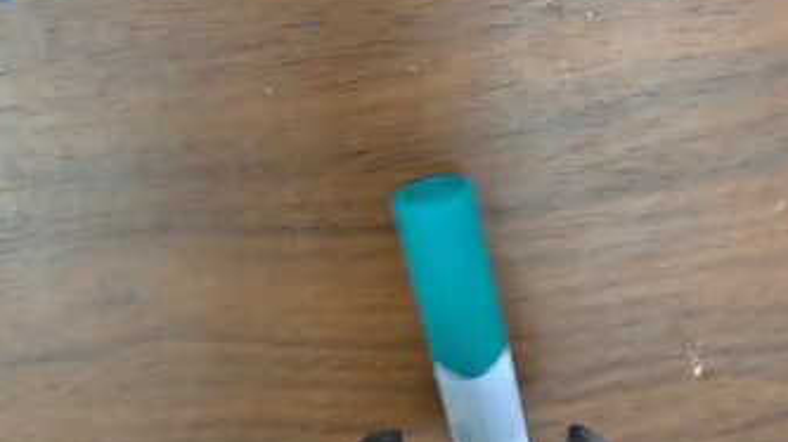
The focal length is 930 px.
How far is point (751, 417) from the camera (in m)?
0.180
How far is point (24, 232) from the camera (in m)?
0.139
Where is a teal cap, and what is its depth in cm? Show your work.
Position in the image: (455, 273)
Edge pixels: (430, 177), (475, 375)
Apparent size = √((475 − 430)² + (375 − 177)²) = 203 px
Real size ≈ 3.3 cm
Depth = focal length × real size ÷ apparent size = 930 × 3.3 ÷ 203 = 15.1 cm
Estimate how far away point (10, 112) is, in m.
0.131
